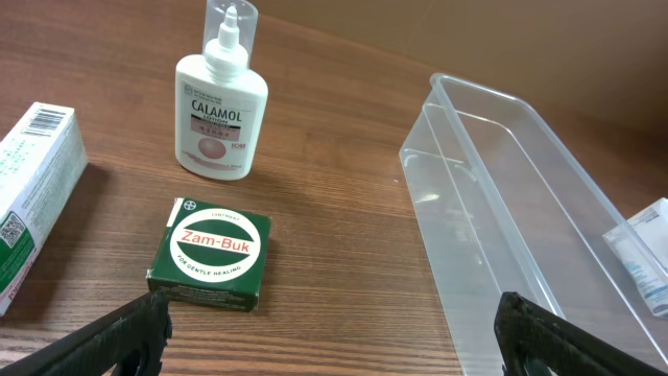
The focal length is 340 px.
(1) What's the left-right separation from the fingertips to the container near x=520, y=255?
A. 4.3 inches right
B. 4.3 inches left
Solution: A
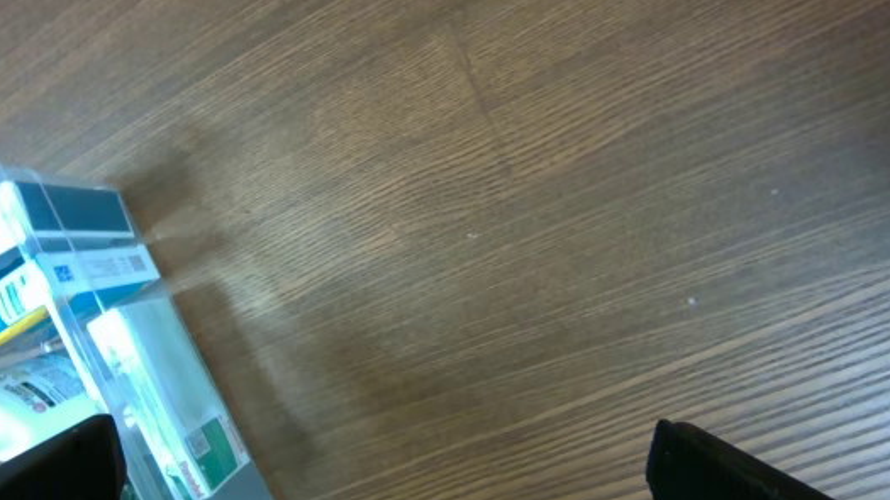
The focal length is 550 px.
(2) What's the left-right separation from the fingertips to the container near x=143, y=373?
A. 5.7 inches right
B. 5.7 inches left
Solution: B
